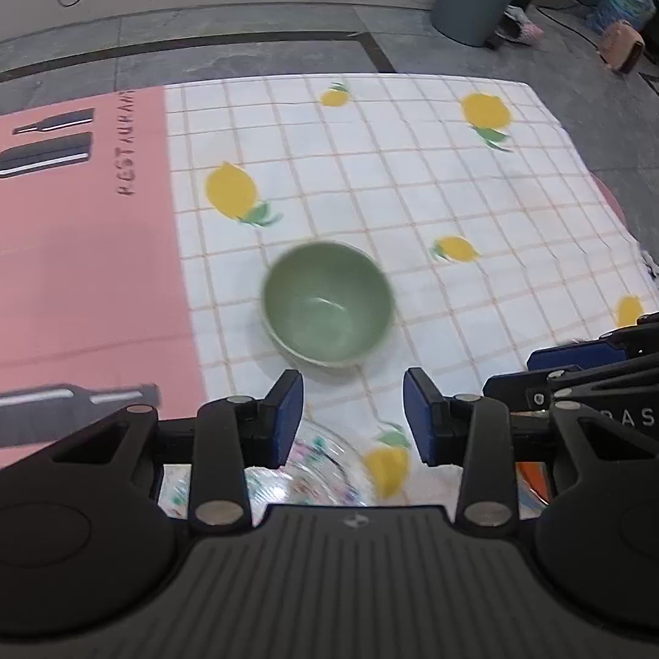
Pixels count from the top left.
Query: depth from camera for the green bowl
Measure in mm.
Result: 368 millimeters.
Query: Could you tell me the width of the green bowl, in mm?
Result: 96 millimeters.
